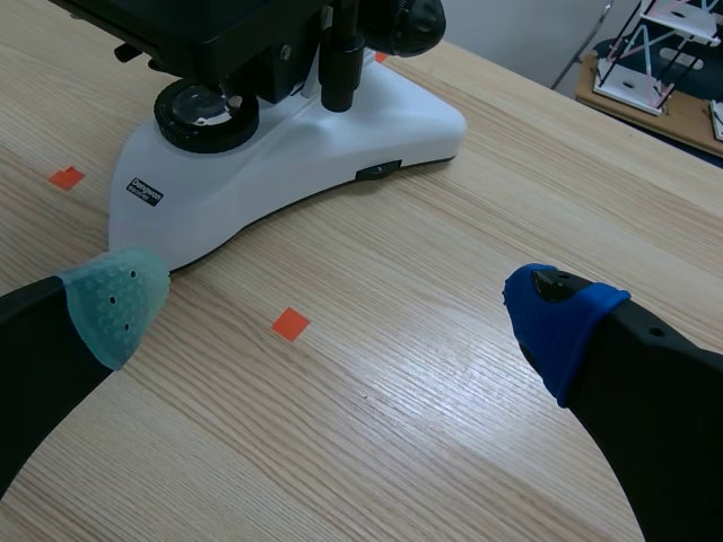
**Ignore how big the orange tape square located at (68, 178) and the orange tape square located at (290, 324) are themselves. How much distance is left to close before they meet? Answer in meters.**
Around 0.19 m

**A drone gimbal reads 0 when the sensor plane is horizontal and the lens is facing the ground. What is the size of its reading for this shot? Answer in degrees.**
Around 31°

